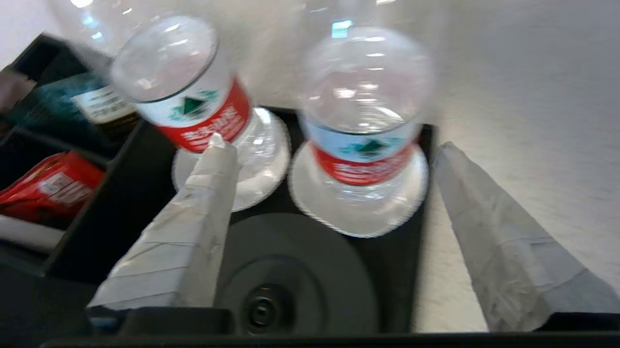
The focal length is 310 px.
### From where this photo was taken, how far away is the surface at (538, 85)?
About 24.4 centimeters.

### What depth does the camera see the surface at (45, 49) at?
About 24.8 centimeters.

### From the camera, how far is the surface at (578, 240)?
About 19.3 centimeters.

### I need the actual distance from the surface at (45, 49) to the surface at (534, 34), not the on-screen one.
About 40.8 centimeters.

### At what distance from the camera does the surface at (534, 34) appear?
About 26.7 centimeters.

### Depth estimate for the surface at (276, 276), please.
About 20.2 centimeters.

